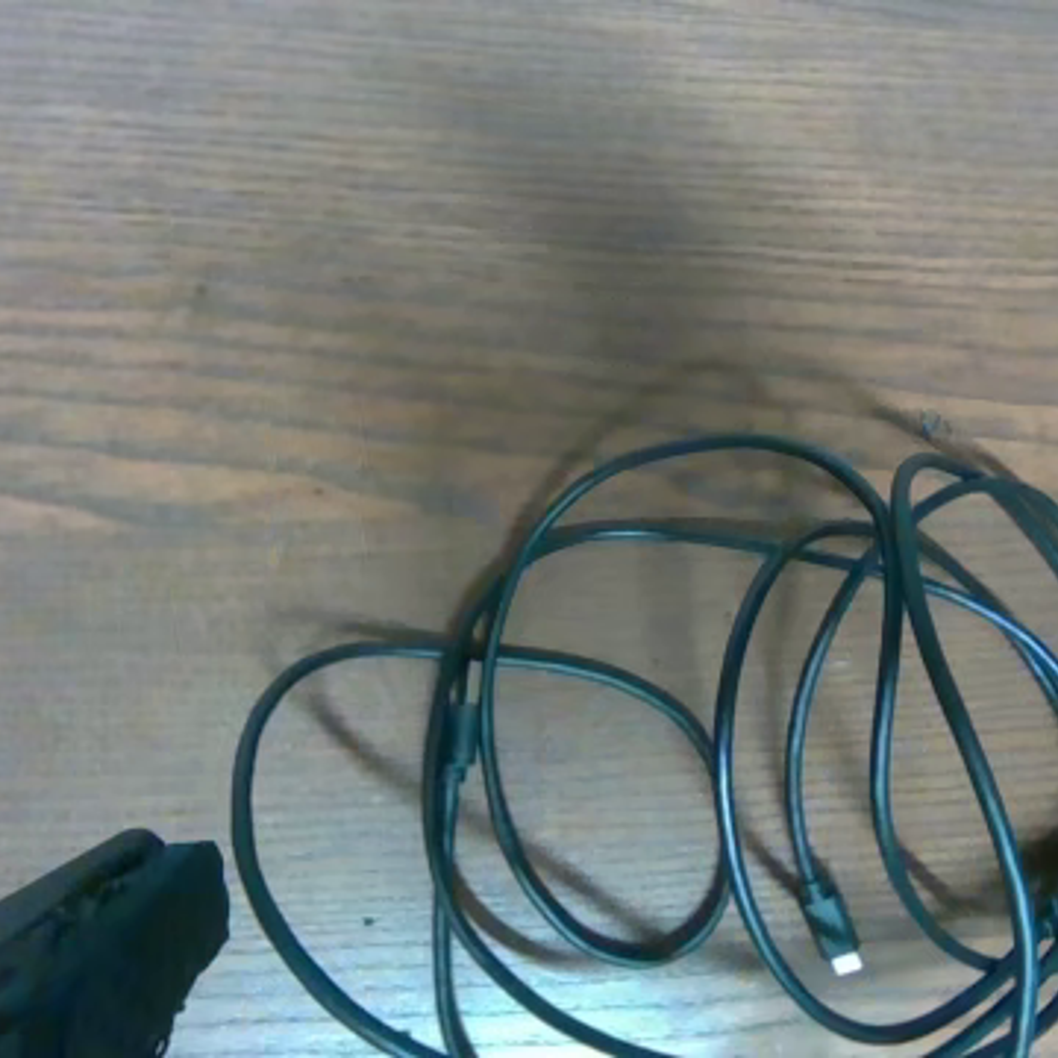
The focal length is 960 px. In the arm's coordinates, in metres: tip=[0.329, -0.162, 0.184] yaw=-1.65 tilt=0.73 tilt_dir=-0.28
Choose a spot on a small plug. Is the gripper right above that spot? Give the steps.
Small plug: at (827, 912)
Where the gripper would land: (523, 810)
Gap right in the image ≈ 0.089 m
Gap up in the image ≈ -0.028 m
Image right, in the arm's axes = (cos(yaw), sin(yaw)) = (cos(-1.65), sin(-1.65)) = (-0.079, -0.997)
Image up, in the arm's axes = (-sin(yaw), cos(yaw)) = (0.997, -0.079)
Move = gap right × image right + gap up × image up = 0.089 × (-0.079, -0.997) + (-0.028) × (0.997, -0.079) = (-0.035, -0.087) m
New position = tip + move = (0.329, -0.162) + (-0.035, -0.087) = (0.294, -0.249) m
Distance to move = √((-0.035)² + (-0.087)²) = 0.094 m
Lined up (within 0.02 m)? 0.094 ≥ 0.02, so no
